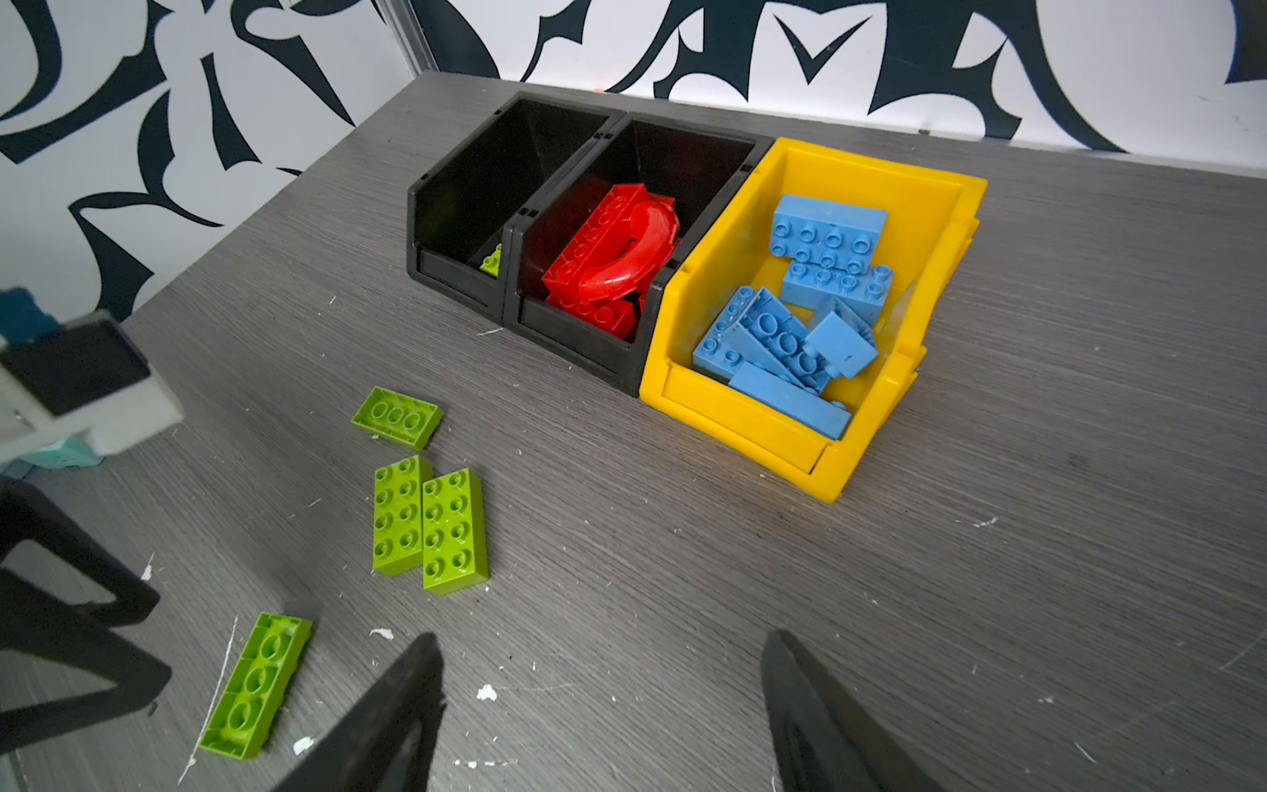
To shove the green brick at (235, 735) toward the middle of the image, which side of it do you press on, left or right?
left
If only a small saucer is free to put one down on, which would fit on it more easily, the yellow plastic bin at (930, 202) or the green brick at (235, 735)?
the green brick
